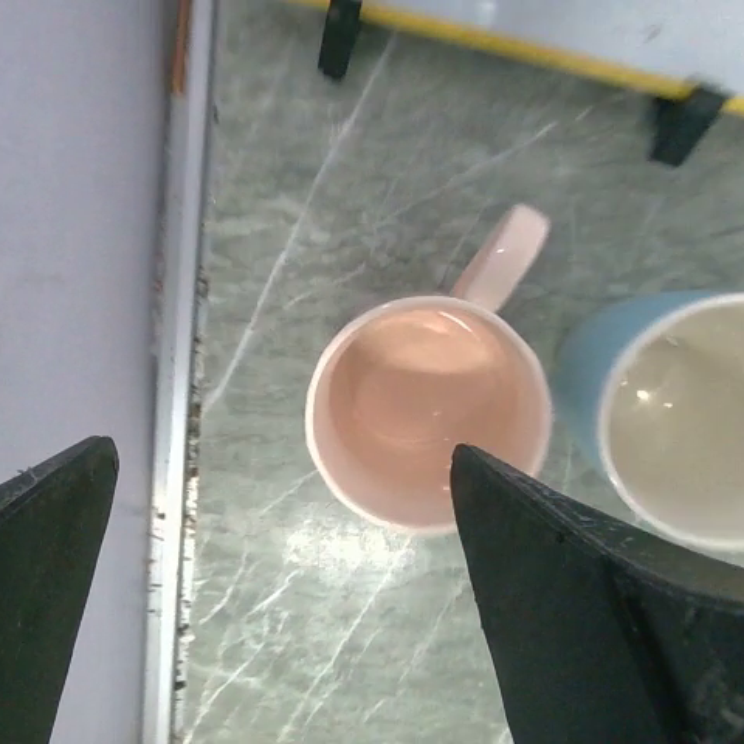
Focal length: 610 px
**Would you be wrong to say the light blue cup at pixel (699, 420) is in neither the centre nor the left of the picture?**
No

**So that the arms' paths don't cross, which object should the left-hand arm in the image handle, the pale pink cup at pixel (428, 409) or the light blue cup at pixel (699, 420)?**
The pale pink cup

